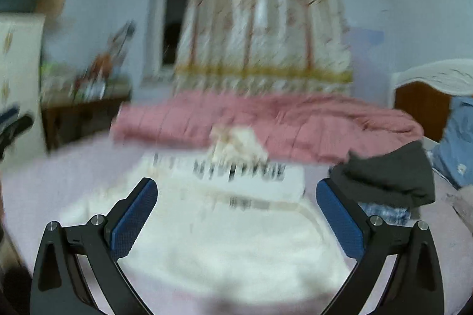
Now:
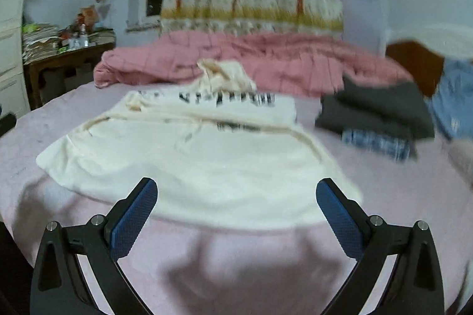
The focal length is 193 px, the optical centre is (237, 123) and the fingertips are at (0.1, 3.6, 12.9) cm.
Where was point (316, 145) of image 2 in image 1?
[319, 224]
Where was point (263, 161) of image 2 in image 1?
[270, 242]
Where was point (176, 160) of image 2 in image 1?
[192, 240]
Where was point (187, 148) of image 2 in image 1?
[201, 227]
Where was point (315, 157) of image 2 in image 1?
[318, 235]
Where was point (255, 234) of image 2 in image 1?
[258, 307]
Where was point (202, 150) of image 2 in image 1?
[215, 229]
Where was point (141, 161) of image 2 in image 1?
[161, 240]
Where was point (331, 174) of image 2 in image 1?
[331, 257]
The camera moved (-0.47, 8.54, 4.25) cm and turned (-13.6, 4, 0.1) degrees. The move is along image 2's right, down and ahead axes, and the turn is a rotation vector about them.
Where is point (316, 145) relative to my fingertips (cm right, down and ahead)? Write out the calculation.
In image 1: (319, 224)
Lens distortion: too large to triangulate
Depth: about 35.0 cm
Right of the camera: about 15.4 cm
Down from the camera: about 4.2 cm
From the fingertips = (right, down, depth) - fingertips = (15.4, 4.2, 35.0) - (0.1, 3.6, 12.9) = (15.3, 0.6, 22.1) cm
Between the fingers? no
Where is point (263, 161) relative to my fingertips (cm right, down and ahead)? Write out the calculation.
In image 1: (270, 242)
Lens distortion: too large to triangulate
Depth: about 32.7 cm
Right of the camera: about 4.6 cm
Down from the camera: about 6.5 cm
From the fingertips = (right, down, depth) - fingertips = (4.6, 6.5, 32.7) - (0.1, 3.6, 12.9) = (4.5, 2.9, 19.8) cm
Between the fingers? no
